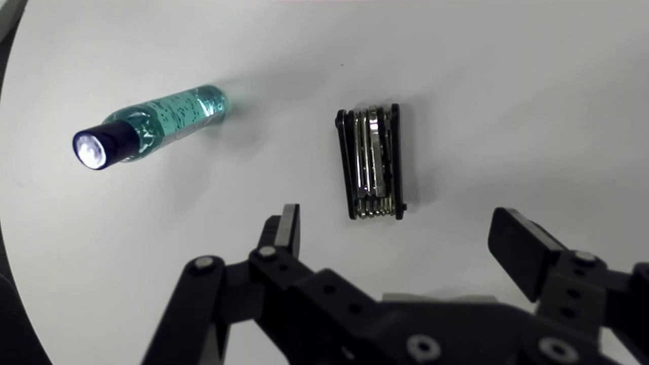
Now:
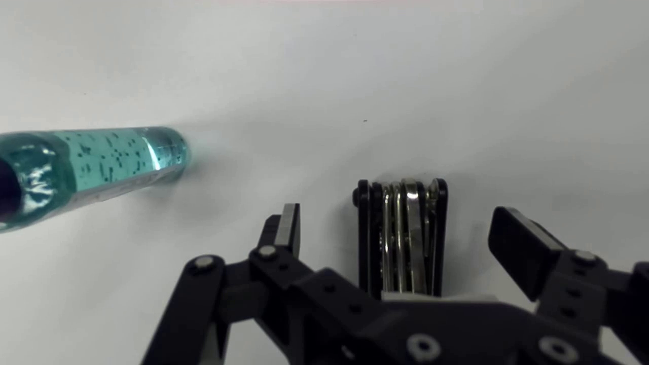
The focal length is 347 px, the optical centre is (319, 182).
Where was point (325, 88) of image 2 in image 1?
[311, 44]
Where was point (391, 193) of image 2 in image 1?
[359, 118]
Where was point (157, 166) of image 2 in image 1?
[207, 114]
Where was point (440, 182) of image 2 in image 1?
[394, 107]
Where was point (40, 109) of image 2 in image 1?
[130, 81]
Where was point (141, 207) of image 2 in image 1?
[203, 141]
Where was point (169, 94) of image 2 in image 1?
[207, 61]
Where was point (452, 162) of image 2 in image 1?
[409, 89]
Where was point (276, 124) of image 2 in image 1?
[280, 75]
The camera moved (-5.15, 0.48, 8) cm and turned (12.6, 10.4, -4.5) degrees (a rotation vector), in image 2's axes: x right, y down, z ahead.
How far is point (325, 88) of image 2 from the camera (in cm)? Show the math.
In image 1: (311, 44)
Lens distortion: small
Corrected for the turn = (311, 44) rotated by (-12.6, -10.4, 4.5) degrees = (257, 122)
Disparity in x = 257 - 325 = -68 px
Pixels from centre = 257 - 319 = -62 px
Depth = (focal length * move right - pixels from centre * move ahead) / disparity = (347 * (-5.15) - (-62) * 8) / (-68) = (-1787.05 - (-496)) / (-68) = -1291.05 / (-68) = 19.0 cm
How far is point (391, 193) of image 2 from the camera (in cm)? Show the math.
In image 1: (359, 118)
Lens distortion: small
Corrected for the turn = (359, 118) rotated by (-12.6, -10.4, 4.5) degrees = (297, 196)
Disparity in x = 297 - 391 = -94 px
Pixels from centre = 297 - 319 = -22 px
Depth = (focal length * move right - pixels from centre * move ahead) / disparity = (347 * (-5.15) - (-22) * 8) / (-94) = (-1787.05 - (-176)) / (-94) = -1611.05 / (-94) = 17.1 cm
